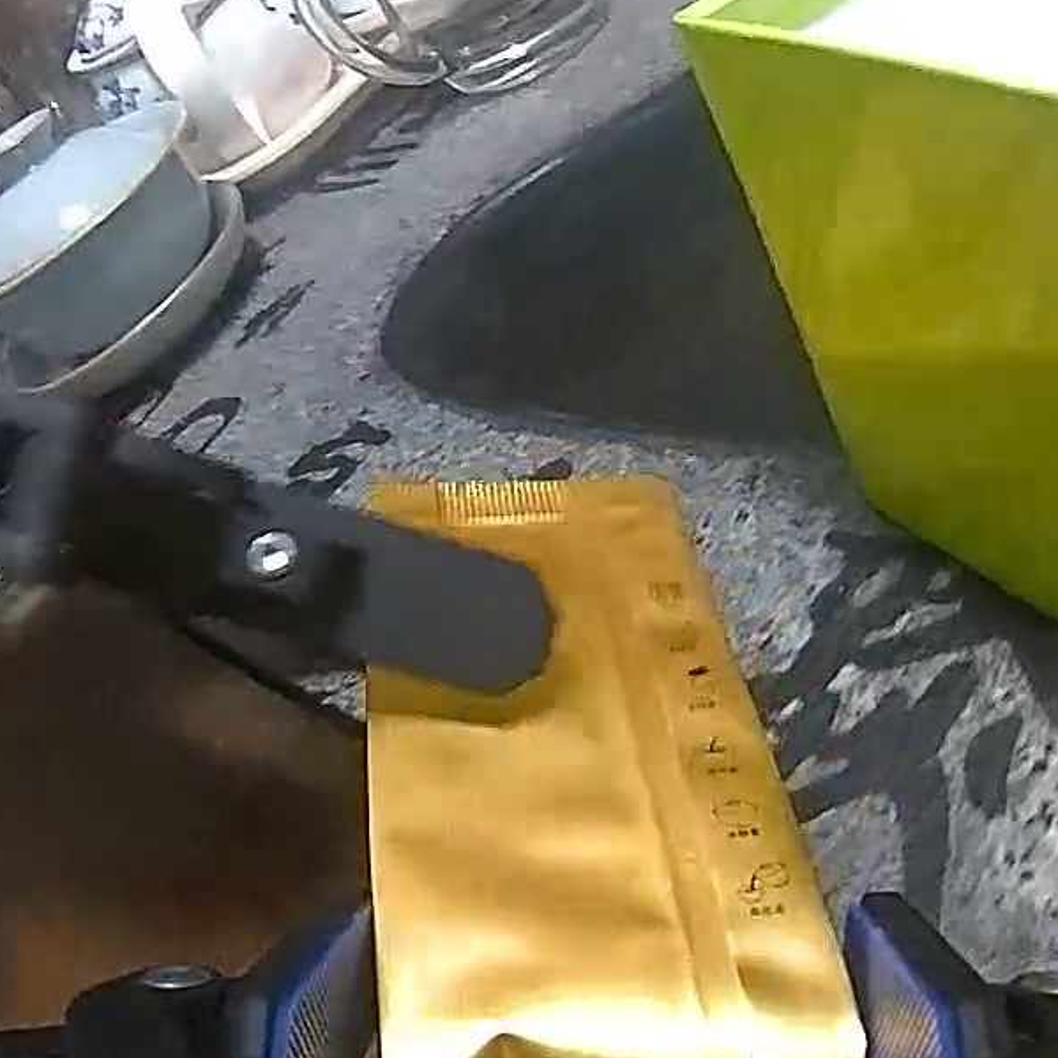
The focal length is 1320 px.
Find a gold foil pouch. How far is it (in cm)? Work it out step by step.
Pixel: (613, 901)
Edges: (368, 883), (799, 827)
Apparent size = sqrt((799 - 368)^2 + (883 - 827)^2) = 435 px
True size ≈ 4.4 cm
Depth = focal length * true size / apparent size = 1320 * 4.4 / 435 = 13.4 cm
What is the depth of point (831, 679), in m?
0.202
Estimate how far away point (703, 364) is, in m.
0.265
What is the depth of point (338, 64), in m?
0.426
